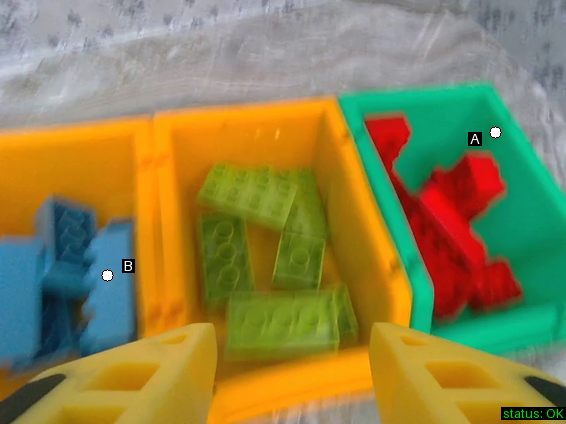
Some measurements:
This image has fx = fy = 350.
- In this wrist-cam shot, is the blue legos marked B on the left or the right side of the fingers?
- The answer is left.
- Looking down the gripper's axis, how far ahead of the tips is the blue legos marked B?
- Something like 84 mm.
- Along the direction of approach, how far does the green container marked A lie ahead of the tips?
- 180 mm from the fingertips.
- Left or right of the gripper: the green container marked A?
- My answer: right.
